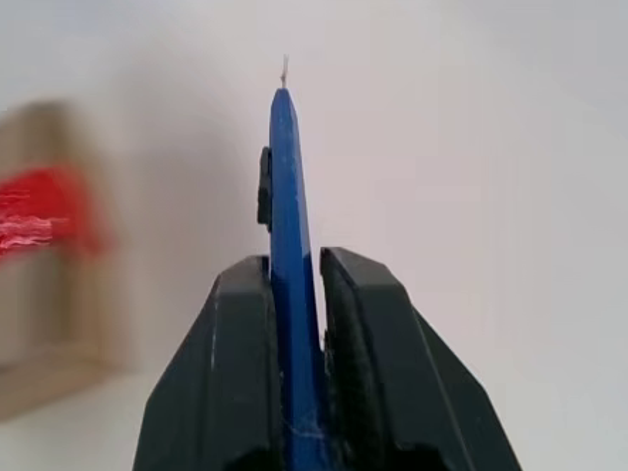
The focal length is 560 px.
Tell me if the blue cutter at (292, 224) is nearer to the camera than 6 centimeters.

No

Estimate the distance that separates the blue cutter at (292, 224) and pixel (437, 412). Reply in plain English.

The segment joining the blue cutter at (292, 224) and pixel (437, 412) has a length of 4.2 centimeters.

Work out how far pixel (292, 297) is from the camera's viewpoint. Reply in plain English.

The distance between the lens and pixel (292, 297) is 8.2 centimeters.

